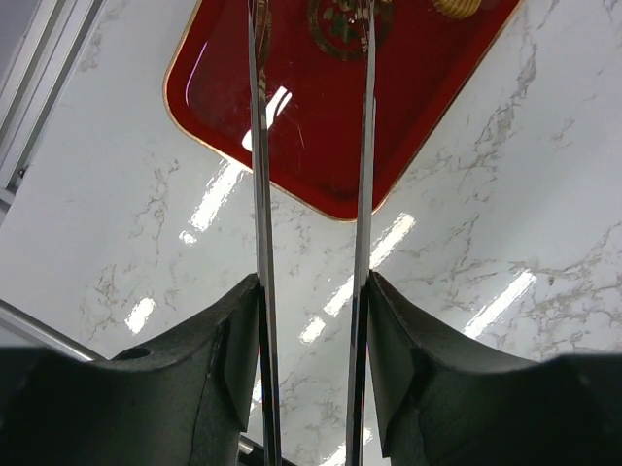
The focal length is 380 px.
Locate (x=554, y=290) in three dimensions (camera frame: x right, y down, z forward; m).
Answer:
(0.196, 0.047, 0.311)

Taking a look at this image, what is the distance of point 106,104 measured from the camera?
270mm

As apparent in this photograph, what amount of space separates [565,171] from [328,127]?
178 mm

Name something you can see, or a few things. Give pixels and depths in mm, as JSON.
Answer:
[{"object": "red tray", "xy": [321, 146], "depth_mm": 274}]

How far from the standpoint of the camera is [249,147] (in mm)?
275

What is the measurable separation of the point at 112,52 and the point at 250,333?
242 mm

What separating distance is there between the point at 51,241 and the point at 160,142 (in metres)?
0.128

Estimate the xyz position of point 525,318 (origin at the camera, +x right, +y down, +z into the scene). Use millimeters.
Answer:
(177, 72, 321)

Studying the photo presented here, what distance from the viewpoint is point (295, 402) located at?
1.168 ft

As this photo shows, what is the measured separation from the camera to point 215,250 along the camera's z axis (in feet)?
1.004

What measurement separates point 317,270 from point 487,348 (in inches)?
9.19

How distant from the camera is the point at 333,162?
10.95 inches

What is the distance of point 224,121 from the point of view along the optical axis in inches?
10.62

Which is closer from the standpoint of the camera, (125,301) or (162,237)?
(162,237)

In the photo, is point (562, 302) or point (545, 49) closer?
point (545, 49)

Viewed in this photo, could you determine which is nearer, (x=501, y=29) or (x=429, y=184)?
(x=501, y=29)

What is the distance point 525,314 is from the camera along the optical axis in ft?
1.048

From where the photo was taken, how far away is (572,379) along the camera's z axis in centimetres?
3.3
